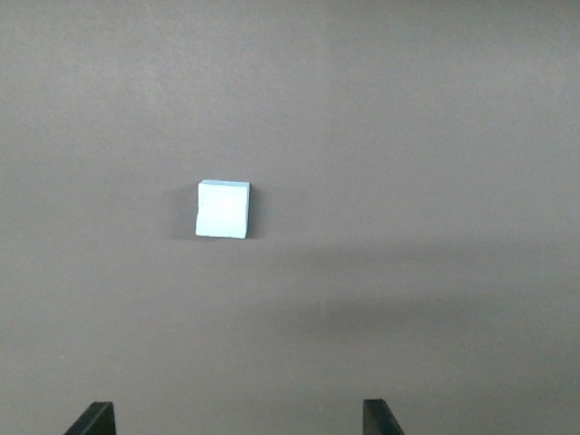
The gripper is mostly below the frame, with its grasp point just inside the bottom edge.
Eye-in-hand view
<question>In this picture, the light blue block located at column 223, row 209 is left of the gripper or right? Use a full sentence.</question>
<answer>For alignment with the light blue block located at column 223, row 209, the direction of travel is left.</answer>
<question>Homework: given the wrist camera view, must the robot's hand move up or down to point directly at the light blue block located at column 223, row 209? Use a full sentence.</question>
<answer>To point straight at the light blue block located at column 223, row 209, the robot's hand shifts in its camera picture up.</answer>
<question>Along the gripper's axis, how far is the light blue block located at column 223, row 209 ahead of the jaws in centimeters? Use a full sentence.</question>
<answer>Along where the gripper points, the separation between its tips and the light blue block located at column 223, row 209 is 34.8 cm.</answer>
